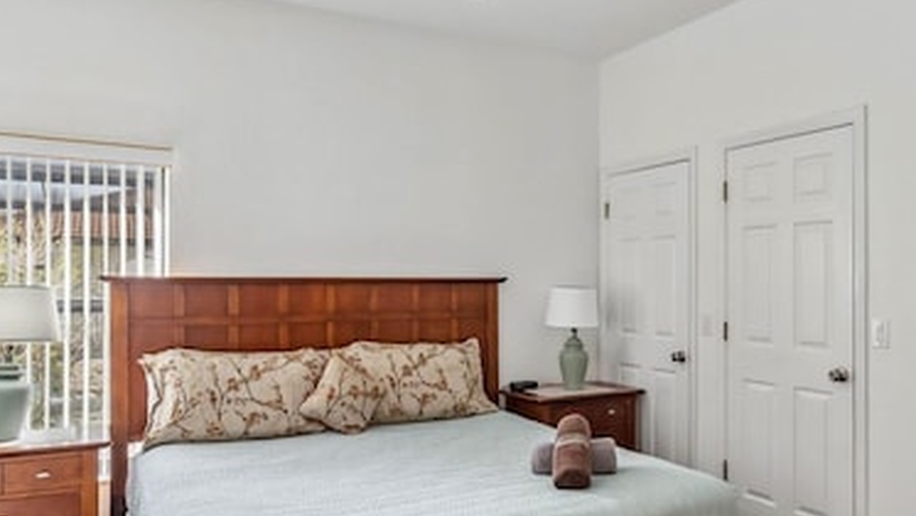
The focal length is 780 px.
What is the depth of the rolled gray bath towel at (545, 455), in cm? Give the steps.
Endpoints: (531, 456), (617, 456)
Actual size ≈ 30.4 cm
Size in the image = 617 − 531 = 86 px
Distance = focal length × actual size / size in the image = 780 × 30.4 / 86 = 275.7 cm
